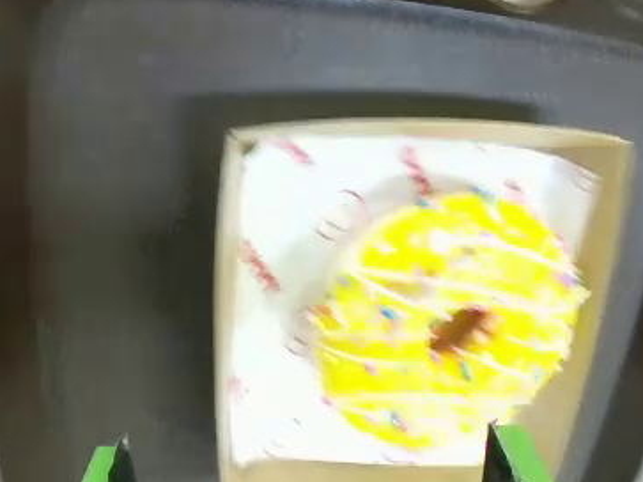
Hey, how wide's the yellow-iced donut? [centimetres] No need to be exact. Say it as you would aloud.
nine centimetres
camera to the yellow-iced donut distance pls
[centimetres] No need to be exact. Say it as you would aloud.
twenty centimetres
